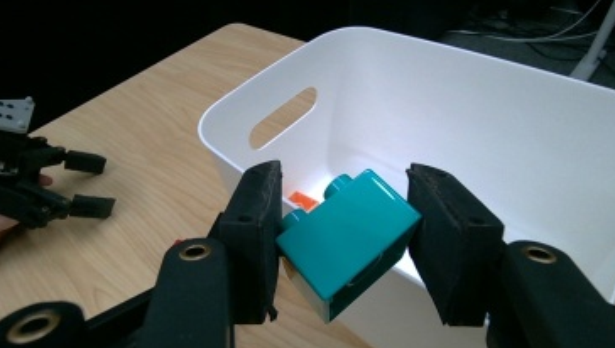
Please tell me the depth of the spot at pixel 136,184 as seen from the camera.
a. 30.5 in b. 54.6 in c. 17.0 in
c
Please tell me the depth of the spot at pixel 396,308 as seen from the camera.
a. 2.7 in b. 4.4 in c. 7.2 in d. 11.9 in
c
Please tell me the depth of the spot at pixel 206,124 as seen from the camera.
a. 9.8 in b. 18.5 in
a
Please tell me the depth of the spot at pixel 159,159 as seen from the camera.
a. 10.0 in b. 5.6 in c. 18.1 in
c
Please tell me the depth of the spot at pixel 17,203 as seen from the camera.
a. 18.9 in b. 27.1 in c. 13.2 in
c
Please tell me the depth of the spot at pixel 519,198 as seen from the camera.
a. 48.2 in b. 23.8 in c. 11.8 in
c
